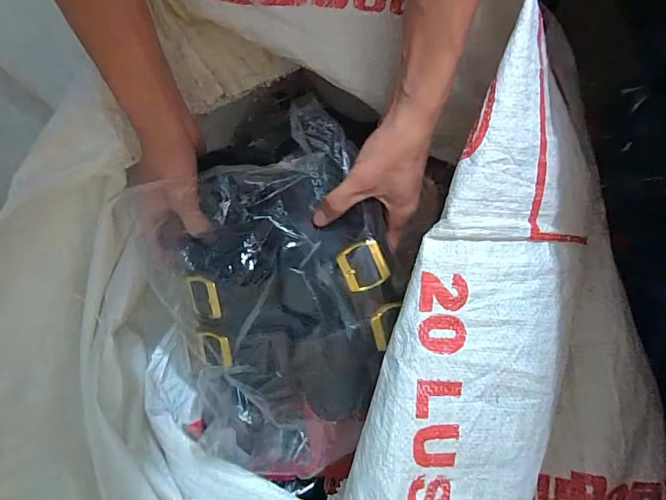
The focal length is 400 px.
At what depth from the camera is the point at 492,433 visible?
28.2cm

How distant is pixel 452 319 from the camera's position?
0.908ft

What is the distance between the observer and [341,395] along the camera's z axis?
308mm

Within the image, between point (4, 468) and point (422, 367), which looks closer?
point (422, 367)

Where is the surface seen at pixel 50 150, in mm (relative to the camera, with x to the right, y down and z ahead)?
(-249, -87, 347)

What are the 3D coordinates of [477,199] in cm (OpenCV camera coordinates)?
(10.0, -3.5, 27.3)

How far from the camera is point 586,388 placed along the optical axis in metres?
0.351

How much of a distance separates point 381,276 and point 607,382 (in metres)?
0.226

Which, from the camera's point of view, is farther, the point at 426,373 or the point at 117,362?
the point at 117,362

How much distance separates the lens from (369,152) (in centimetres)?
31.4

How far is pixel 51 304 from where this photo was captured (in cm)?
42.5

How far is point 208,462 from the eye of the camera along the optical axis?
1.116ft

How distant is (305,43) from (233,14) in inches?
2.57

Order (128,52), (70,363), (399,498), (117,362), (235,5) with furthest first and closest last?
1. (70,363)
2. (117,362)
3. (235,5)
4. (128,52)
5. (399,498)

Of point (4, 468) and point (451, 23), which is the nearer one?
point (451, 23)

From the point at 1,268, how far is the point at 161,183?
17.6 cm

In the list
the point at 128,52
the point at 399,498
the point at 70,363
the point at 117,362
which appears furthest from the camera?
the point at 70,363

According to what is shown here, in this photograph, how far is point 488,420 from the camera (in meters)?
0.280

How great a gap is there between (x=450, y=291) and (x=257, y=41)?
0.902 feet

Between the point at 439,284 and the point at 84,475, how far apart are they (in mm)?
480

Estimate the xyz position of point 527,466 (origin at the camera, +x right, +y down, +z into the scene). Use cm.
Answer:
(14.5, 16.1, 29.4)

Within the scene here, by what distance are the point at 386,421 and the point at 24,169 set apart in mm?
364

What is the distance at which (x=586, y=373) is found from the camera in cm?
35.3
